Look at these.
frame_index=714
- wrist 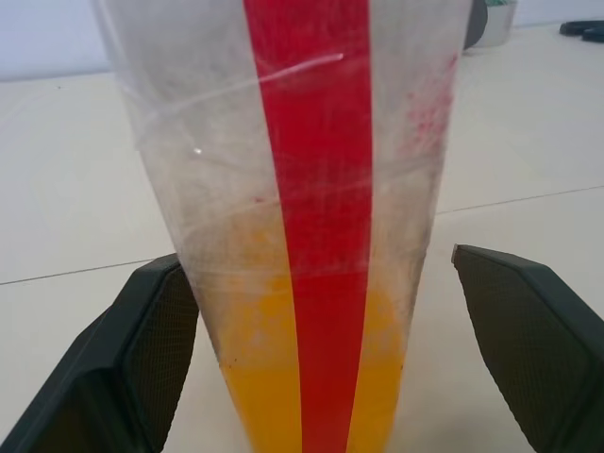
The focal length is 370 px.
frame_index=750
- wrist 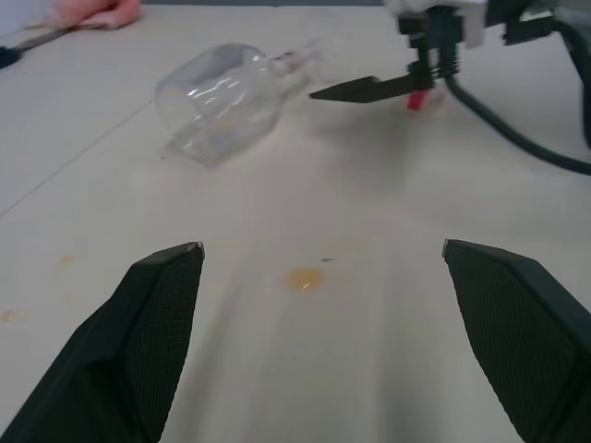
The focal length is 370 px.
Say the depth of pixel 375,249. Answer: 203 mm
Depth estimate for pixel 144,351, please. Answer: 65 mm
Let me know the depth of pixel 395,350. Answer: 157 mm
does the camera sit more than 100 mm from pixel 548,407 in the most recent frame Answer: no
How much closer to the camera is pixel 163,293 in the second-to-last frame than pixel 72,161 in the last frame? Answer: 230 mm
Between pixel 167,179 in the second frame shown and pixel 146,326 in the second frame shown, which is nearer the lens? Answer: pixel 146,326 in the second frame shown
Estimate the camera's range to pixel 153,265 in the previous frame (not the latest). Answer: 76 mm
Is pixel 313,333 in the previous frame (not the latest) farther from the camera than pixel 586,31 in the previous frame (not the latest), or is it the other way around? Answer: pixel 586,31 in the previous frame (not the latest)
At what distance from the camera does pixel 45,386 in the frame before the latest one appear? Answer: 56 mm
